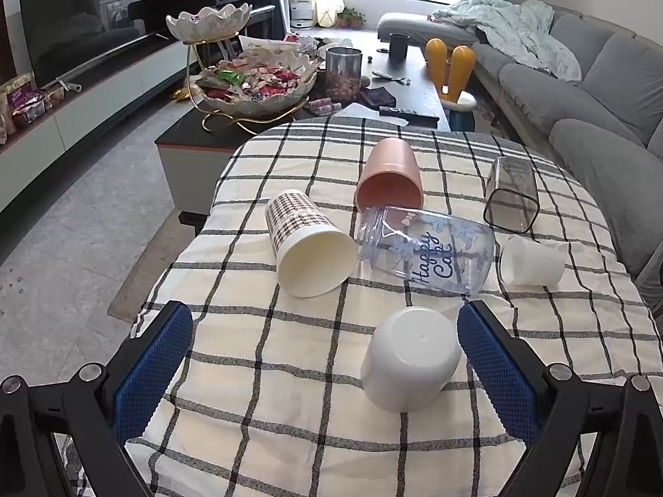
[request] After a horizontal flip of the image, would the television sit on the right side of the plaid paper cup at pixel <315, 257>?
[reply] yes
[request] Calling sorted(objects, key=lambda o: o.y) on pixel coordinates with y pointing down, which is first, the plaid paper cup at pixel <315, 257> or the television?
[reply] the television
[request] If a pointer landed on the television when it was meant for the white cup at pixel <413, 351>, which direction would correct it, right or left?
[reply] right
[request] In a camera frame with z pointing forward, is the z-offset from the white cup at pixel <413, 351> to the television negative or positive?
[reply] positive
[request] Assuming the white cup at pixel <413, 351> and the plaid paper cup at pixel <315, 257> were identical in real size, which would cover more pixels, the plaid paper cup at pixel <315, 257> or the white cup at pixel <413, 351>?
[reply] the white cup
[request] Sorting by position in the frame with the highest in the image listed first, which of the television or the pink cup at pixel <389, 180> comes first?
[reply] the television
